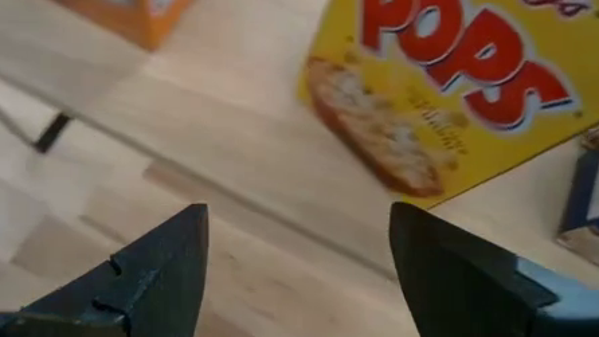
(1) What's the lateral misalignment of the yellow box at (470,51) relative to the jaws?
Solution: 40 mm to the right
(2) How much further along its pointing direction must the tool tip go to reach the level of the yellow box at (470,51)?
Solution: 12 mm
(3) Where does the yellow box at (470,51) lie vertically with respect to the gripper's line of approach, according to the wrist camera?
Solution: 40 mm up
